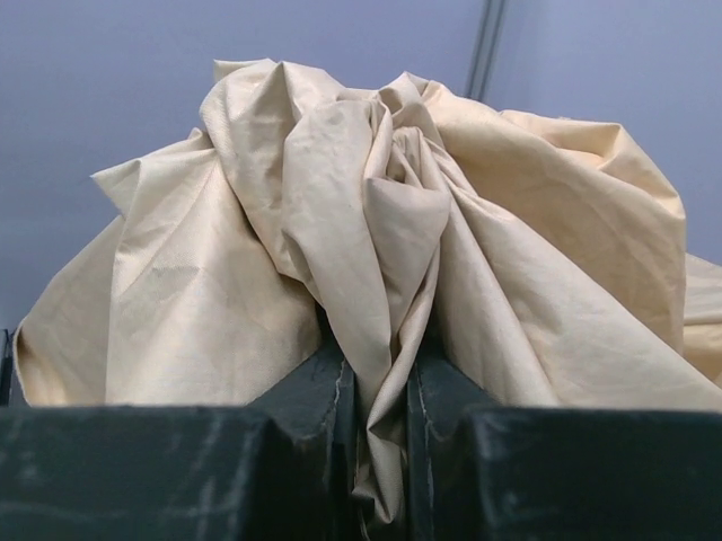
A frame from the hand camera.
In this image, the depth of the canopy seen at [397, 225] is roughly 94 millimeters.
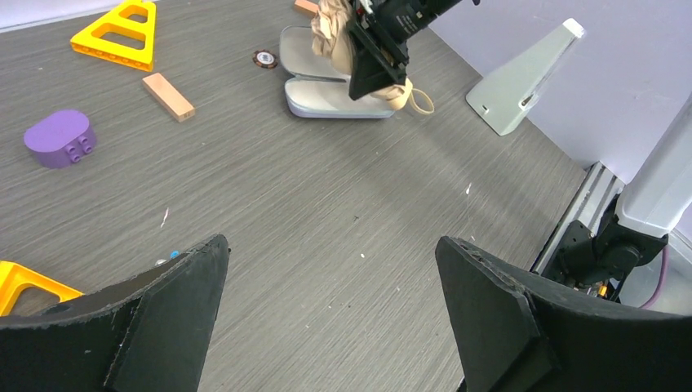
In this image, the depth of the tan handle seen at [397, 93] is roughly 516 millimeters.
